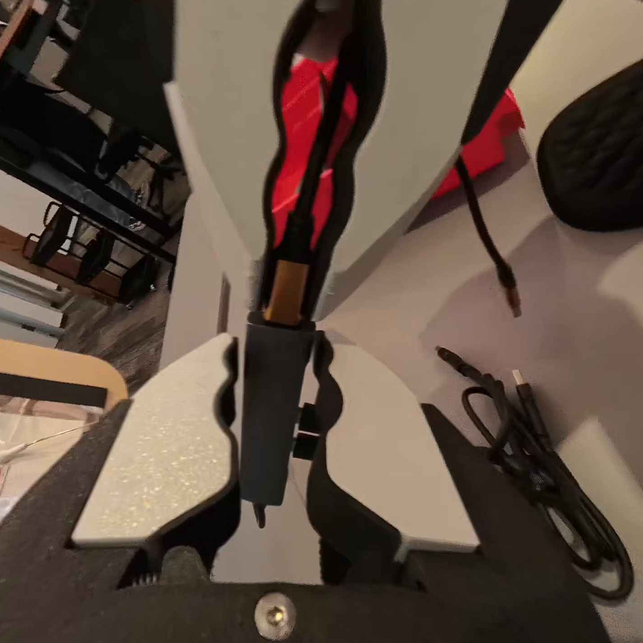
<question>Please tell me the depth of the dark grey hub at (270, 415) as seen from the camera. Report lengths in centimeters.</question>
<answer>Approx. 11.8 cm</answer>
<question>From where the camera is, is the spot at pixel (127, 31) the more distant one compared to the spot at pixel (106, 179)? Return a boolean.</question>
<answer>False</answer>
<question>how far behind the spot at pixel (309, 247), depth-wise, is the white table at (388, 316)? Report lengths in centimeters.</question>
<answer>Approx. 26.3 cm</answer>
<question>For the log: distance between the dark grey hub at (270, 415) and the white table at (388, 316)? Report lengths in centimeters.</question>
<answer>Approx. 26.2 cm</answer>
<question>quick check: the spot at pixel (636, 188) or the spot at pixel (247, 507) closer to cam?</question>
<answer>The spot at pixel (636, 188)</answer>
